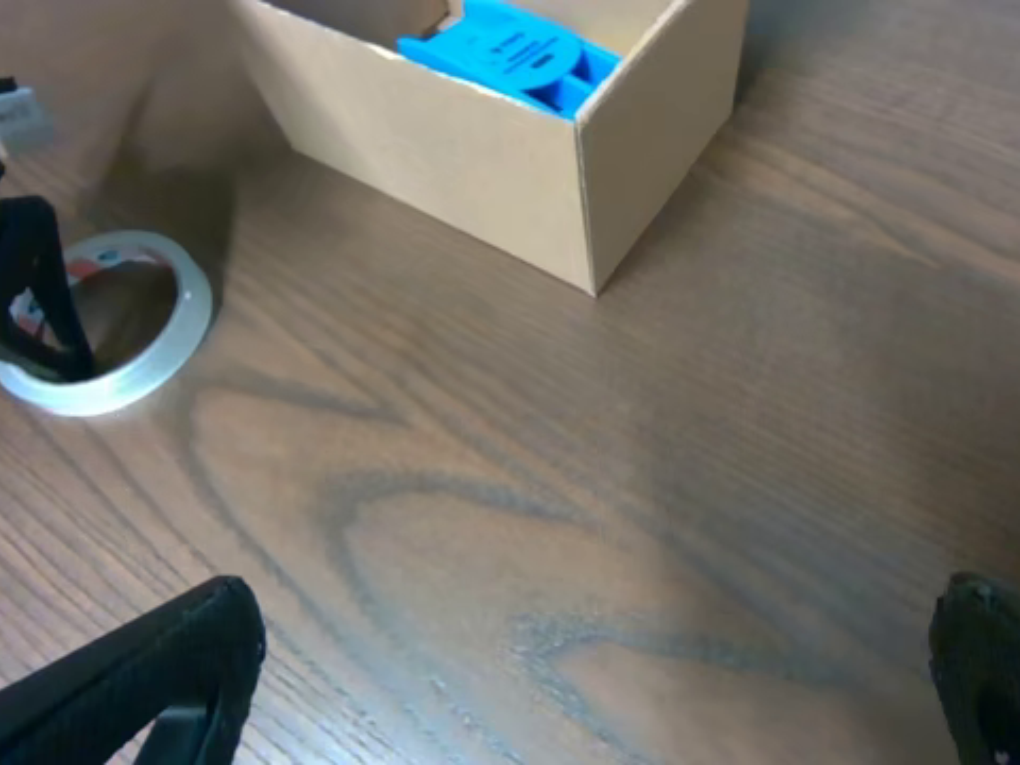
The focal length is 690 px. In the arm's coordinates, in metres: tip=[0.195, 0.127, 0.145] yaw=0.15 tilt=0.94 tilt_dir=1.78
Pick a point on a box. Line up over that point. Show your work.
Box: at (551, 183)
Going straight down, the gripper lands at: (625, 711)
Offset right in the picture ≈ -0.023 m
Offset up in the picture ≈ 0.174 m
Picture right, in the arm's axes = (cos(yaw), sin(yaw)) = (cos(0.15), sin(0.15)) = (0.989, 0.149)
Picture up, in the arm's axes = (-sin(yaw), cos(yaw)) = (-0.149, 0.989)
Move = offset right * picture right + offset up * picture up = -0.023 * (0.989, 0.149) + 0.174 * (-0.149, 0.989) = (-0.049, 0.169) m
New position = tip + move = (0.195, 0.127) + (-0.049, 0.169) = (0.146, 0.296) m
Distance to move = sqrt((-0.049)^2 + 0.169^2) = 0.176 m
Lined up before moving (within 0.02 m)? 0.176 >= 0.02, so no
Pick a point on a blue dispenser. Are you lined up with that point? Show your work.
Blue dispenser: at (504, 49)
Going straight down, the gripper lands at: (625, 711)
Offset right in the picture ≈ -0.055 m
Offset up in the picture ≈ 0.297 m
Picture right, in the arm's axes = (cos(yaw), sin(yaw)) = (cos(0.15), sin(0.15)) = (0.989, 0.149)
Picture up, in the arm's axes = (-sin(yaw), cos(yaw)) = (-0.149, 0.989)
Move = offset right * picture right + offset up * picture up = -0.055 * (0.989, 0.149) + 0.297 * (-0.149, 0.989) = (-0.099, 0.286) m
New position = tip + move = (0.195, 0.127) + (-0.099, 0.286) = (0.096, 0.413) m
Distance to move = sqrt((-0.099)^2 + 0.286^2) = 0.303 m
Lined up (within 0.02 m)? 0.303 >= 0.02, so no
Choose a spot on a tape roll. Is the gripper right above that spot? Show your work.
Tape roll: at (75, 400)
Going straight down, the gripper lands at: (625, 711)
Offset right in the picture ≈ -0.236 m
Offset up in the picture ≈ 0.119 m
Picture right, in the arm's axes = (cos(yaw), sin(yaw)) = (cos(0.15), sin(0.15)) = (0.989, 0.149)
Picture up, in the arm's axes = (-sin(yaw), cos(yaw)) = (-0.149, 0.989)
Move = offset right * picture right + offset up * picture up = -0.236 * (0.989, 0.149) + 0.119 * (-0.149, 0.989) = (-0.251, 0.083) m
New position = tip + move = (0.195, 0.127) + (-0.251, 0.083) = (-0.056, 0.210) m
Distance to move = sqrt((-0.251)^2 + 0.083^2) = 0.264 m
Lined up (within 0.02 m)? 0.264 >= 0.02, so no
